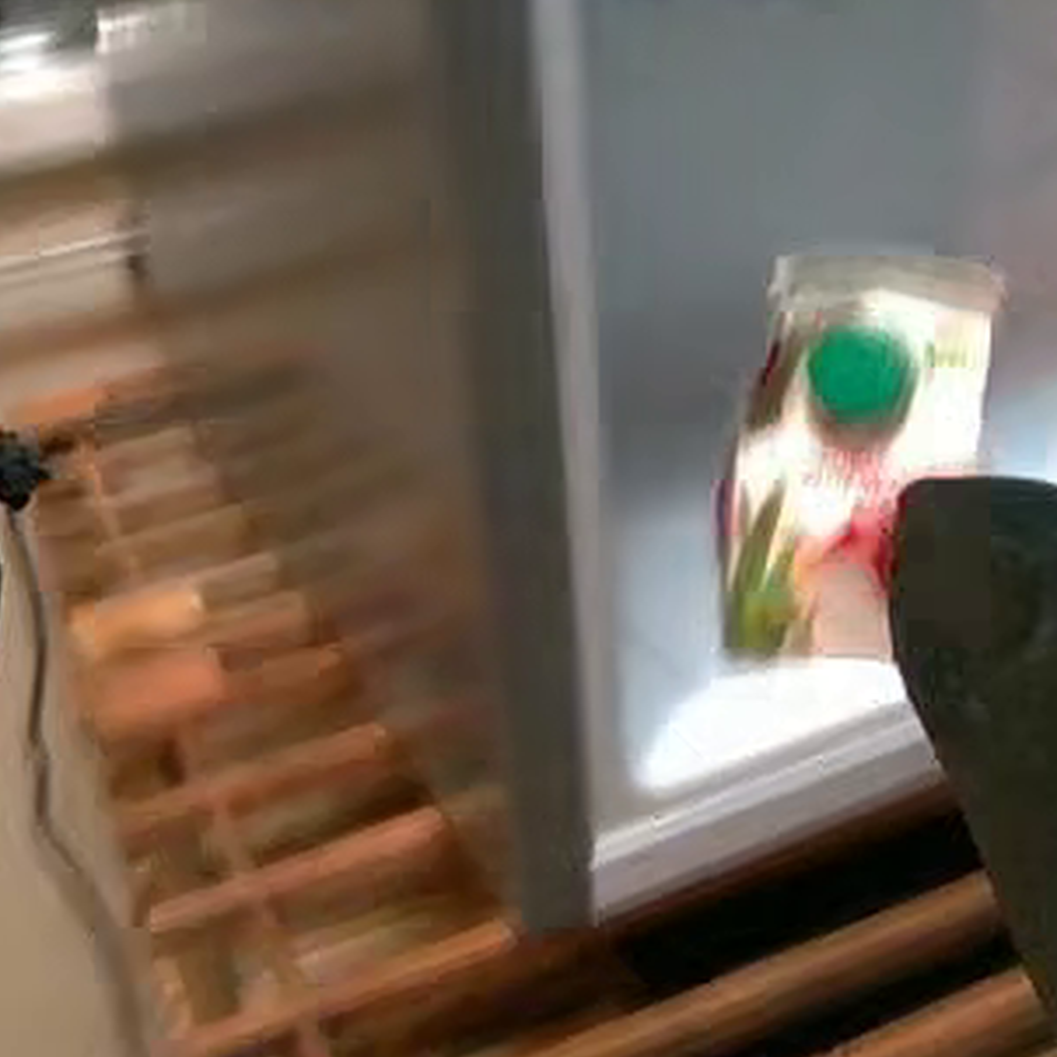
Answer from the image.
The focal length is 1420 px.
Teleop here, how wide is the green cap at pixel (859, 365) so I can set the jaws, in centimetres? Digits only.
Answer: 2.8
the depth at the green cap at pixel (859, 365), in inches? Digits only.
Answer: 15.3
